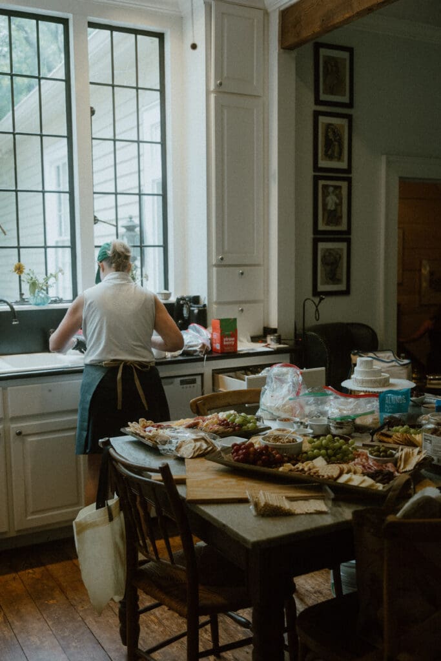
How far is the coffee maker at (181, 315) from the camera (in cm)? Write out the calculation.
Opposite edges: (181, 296), (181, 330)
Real span ≈ 22.7 cm
Span in the image = 330 - 296 = 34 px
Focal length ≈ 660 px
Distance = focal length × real span / span in the image = 660 × 22.7 / 34 = 440.6 cm
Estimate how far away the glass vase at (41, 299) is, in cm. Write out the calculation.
Opposite edges: (29, 299), (50, 299)
Real span ≈ 12.5 cm
Span in the image = 50 - 29 = 21 px
Distance = focal length × real span / span in the image = 660 × 12.5 / 21 = 392.9 cm
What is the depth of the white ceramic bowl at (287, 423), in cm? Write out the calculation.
Opposite edges: (276, 421), (299, 424)
Real span ≈ 8.6 cm
Span in the image = √((299 - 276)² + (424 - 421)²) = 23 px
Distance = focal length × real span / span in the image = 660 × 8.6 / 23 = 246.8 cm
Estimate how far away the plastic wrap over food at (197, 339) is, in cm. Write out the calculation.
Opposite edges: (196, 323), (196, 354)
Real span ≈ 18.4 cm
Span in the image = 354 - 323 = 31 px
Distance = focal length × real span / span in the image = 660 × 18.4 / 31 = 391.7 cm
